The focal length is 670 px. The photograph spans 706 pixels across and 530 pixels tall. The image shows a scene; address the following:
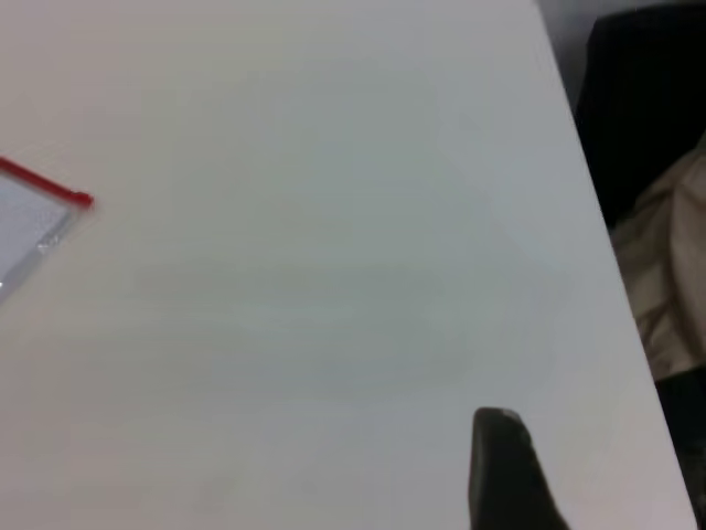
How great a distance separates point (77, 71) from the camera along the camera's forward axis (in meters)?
0.66

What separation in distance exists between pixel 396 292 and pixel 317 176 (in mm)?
137

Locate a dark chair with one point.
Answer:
(650, 98)

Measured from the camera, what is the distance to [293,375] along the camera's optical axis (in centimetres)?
50.2

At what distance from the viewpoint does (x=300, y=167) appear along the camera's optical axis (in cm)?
60.8

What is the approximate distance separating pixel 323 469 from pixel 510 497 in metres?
0.39

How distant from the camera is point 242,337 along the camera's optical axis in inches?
20.36

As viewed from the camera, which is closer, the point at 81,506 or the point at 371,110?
the point at 81,506

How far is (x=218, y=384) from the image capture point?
496 millimetres

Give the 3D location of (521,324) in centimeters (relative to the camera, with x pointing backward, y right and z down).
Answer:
(-53.1, 13.8, 4.2)

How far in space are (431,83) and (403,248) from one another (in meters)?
0.20

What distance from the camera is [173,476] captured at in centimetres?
46.0

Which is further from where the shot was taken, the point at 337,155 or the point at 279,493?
the point at 337,155

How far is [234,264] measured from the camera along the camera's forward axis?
551mm

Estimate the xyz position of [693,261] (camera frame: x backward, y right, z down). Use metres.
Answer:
(-0.758, 0.387, -0.011)

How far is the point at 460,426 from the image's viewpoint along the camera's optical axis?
486mm

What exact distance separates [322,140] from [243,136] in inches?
2.91
